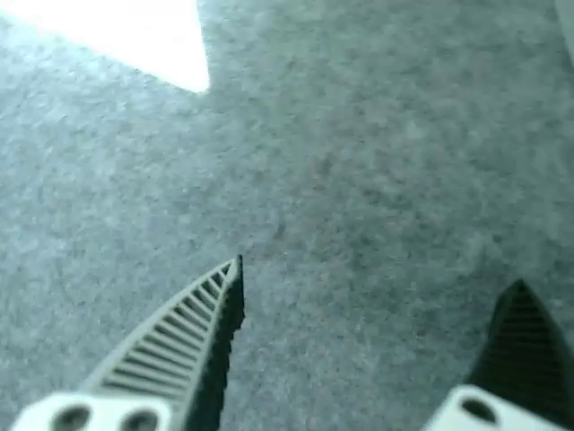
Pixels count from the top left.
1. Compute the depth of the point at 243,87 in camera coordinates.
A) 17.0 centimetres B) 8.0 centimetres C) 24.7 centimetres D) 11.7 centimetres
A) 17.0 centimetres
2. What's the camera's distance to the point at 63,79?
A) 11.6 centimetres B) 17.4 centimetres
B) 17.4 centimetres
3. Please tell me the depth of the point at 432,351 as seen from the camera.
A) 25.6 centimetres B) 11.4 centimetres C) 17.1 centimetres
C) 17.1 centimetres
